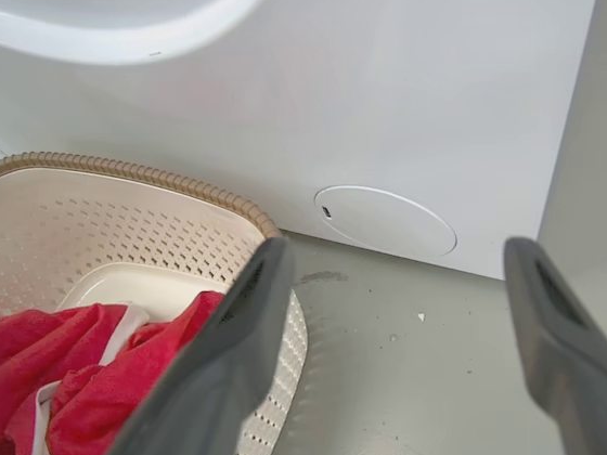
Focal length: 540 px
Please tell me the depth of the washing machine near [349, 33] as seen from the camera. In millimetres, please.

257 millimetres

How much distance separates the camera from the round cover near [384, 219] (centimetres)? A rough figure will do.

42 centimetres

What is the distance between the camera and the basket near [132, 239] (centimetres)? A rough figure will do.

54 centimetres

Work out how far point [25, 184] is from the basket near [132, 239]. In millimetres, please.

102 millimetres

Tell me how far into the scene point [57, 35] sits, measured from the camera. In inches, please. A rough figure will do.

15 inches

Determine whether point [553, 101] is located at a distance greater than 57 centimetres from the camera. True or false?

false

